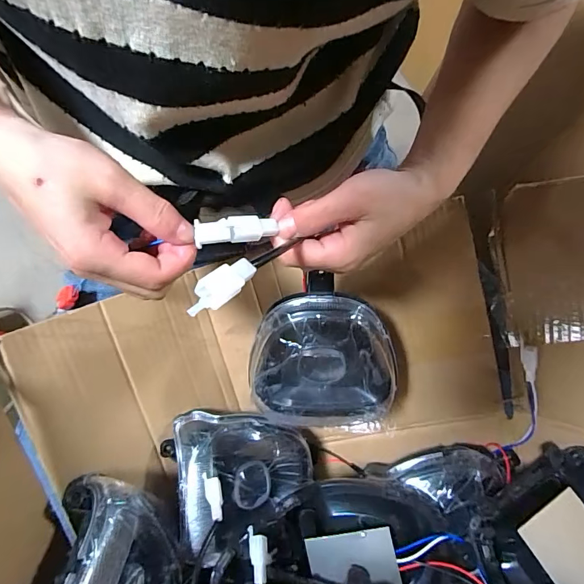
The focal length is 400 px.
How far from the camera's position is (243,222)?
227 millimetres

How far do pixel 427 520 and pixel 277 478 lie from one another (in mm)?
136

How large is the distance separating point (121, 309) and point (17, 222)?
0.631 metres

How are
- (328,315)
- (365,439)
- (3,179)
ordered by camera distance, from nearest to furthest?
(3,179), (328,315), (365,439)

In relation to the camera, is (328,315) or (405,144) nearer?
(328,315)

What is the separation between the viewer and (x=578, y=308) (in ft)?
1.040

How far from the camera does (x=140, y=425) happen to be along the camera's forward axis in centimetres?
36.0

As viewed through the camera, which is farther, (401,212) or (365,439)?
(365,439)

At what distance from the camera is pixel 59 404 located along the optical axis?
0.320 metres

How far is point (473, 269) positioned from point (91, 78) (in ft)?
1.049

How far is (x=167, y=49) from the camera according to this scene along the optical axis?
17.6 cm

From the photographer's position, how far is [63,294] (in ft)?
1.167

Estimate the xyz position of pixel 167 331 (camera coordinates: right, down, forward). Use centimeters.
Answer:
(-11.5, 3.7, 37.5)

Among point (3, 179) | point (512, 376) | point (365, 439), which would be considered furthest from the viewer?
point (365, 439)

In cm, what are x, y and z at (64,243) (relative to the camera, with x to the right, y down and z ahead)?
(-10.8, -2.3, 19.2)

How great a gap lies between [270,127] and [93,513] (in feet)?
0.969

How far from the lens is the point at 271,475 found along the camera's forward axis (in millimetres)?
376

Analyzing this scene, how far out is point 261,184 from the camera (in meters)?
0.322

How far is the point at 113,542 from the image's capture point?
0.282 meters

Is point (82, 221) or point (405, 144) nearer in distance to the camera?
point (82, 221)

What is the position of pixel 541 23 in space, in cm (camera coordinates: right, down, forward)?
(15.3, -16.4, 24.7)

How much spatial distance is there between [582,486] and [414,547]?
0.495 ft

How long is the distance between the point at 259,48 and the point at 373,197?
100 millimetres
